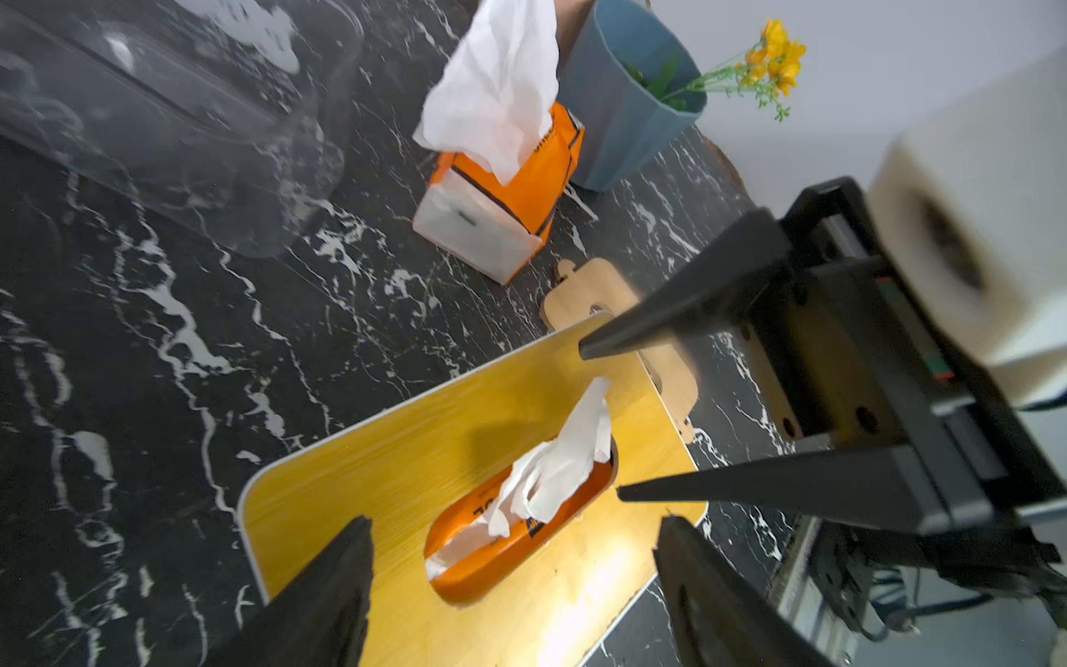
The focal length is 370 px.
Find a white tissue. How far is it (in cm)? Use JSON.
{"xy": [487, 119], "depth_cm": 26.9}
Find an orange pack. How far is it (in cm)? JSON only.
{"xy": [487, 220], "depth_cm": 27.3}
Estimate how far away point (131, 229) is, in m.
0.222
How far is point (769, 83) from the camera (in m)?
0.362
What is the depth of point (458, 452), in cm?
16.6
